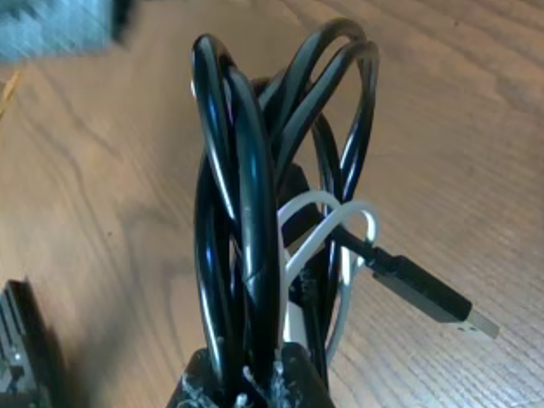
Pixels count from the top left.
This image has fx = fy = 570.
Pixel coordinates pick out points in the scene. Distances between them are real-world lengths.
I'm wondering how far point (11, 99) is from point (470, 342). Round it. Answer in a sentence.
It's about 83 centimetres.
Please estimate how far point (14, 35) lies from point (414, 335). Round it. Tell me briefly.
Roughly 23 centimetres in a straight line.
Point (463, 177) is how far from the camera? Round it. Tell me briefly.
Roughly 29 centimetres.
Estimate how far from the lens point (14, 35) is. Round it. Tell me briefly.
13 centimetres or so.
Check which of point (159, 4) and point (470, 342) is farther from the camera. Answer in a sentence.
That would be point (159, 4).
How far back from the lens is point (414, 335)? Round it. Answer in a sentence.
I'd say 29 centimetres.
